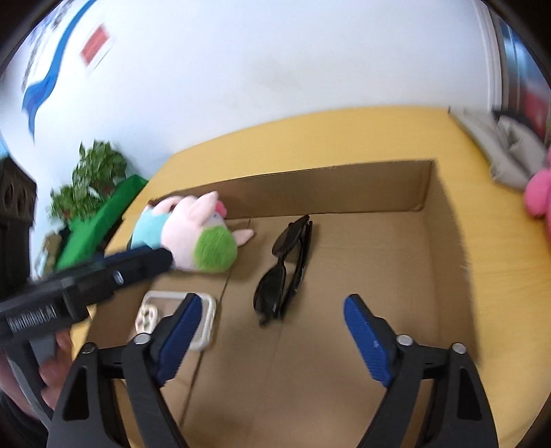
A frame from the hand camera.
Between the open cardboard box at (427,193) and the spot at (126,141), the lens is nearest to the open cardboard box at (427,193).
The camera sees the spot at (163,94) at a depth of 57.2 cm.
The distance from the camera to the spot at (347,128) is 43.8 cm.
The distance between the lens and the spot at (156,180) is 67.7 cm.
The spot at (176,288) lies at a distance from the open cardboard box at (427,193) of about 36.1 cm.
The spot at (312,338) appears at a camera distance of 18.7 cm.
